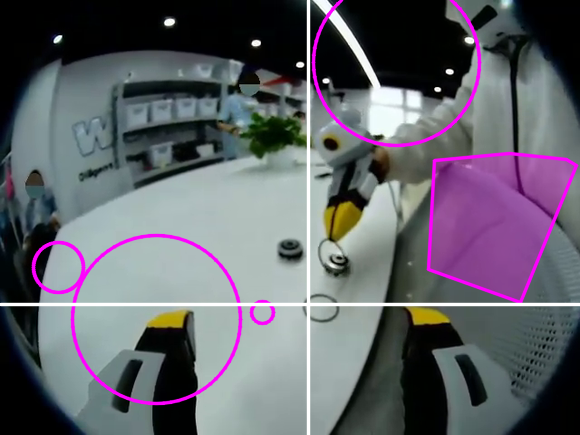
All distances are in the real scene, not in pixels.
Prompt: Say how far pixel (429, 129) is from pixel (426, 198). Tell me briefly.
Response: I get 142mm.

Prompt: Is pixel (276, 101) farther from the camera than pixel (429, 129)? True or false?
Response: true

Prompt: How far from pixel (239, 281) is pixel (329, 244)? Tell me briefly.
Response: They're about 173mm apart.

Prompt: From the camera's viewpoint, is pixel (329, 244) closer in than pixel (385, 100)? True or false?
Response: true

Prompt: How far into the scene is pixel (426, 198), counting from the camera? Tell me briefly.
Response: Roughly 329mm.

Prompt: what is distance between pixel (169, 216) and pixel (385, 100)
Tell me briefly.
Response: The distance is about 5349mm.

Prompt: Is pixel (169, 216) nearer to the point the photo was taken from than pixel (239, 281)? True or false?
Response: false

